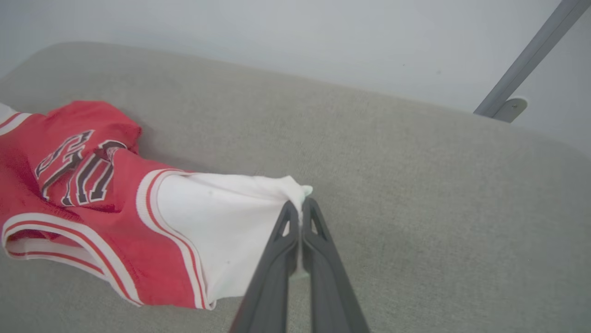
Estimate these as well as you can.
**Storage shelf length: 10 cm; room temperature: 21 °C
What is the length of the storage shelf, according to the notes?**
The storage shelf is listed as 10 cm long.

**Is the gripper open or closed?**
Closed, or nearly so

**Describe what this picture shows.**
A gripper is at the edge of a crumpled red and white jersey with lettering on it, lying on a grey surface beside a pale wall.

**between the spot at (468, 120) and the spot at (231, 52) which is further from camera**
The spot at (231, 52).

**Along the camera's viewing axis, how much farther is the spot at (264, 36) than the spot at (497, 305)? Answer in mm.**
Roughly 281 millimetres.

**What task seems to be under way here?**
Handling or folding a garment

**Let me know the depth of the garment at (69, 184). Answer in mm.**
Roughly 215 millimetres.

